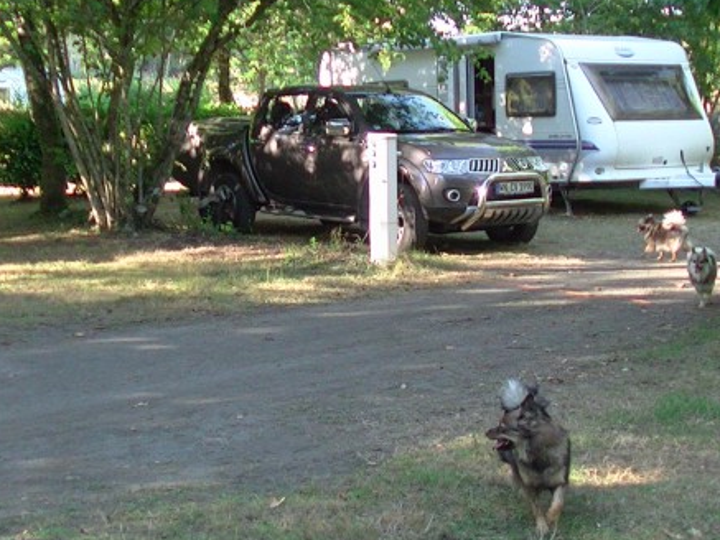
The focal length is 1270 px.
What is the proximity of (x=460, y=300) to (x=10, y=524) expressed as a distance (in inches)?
242

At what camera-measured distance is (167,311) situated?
1027 centimetres

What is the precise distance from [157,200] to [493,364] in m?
7.96

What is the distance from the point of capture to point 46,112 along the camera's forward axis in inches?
658

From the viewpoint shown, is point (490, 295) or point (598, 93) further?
point (598, 93)

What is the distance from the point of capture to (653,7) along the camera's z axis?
23435mm

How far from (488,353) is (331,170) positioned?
6007 mm

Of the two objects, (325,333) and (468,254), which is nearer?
(325,333)

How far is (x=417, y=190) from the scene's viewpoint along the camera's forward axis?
13.3m

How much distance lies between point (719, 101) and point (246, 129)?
1100cm

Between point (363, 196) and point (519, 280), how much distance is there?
8.41ft

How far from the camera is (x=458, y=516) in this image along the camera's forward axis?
5.35 m

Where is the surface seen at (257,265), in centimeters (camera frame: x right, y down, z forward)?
(-102, -4, 1270)

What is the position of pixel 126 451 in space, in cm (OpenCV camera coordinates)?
(-117, 91, 634)

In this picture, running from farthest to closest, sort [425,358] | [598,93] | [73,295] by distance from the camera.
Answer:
[598,93] → [73,295] → [425,358]

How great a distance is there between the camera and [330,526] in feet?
16.9

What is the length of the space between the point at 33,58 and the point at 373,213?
4.97 m

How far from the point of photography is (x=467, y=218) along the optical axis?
13.3 metres

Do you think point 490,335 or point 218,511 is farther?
point 490,335

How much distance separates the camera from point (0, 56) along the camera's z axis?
49.2ft

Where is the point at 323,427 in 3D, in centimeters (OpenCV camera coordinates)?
(-19, 84, 677)

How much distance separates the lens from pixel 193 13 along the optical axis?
45.3 feet

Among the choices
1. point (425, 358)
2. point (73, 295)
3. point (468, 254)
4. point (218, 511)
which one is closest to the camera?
point (218, 511)
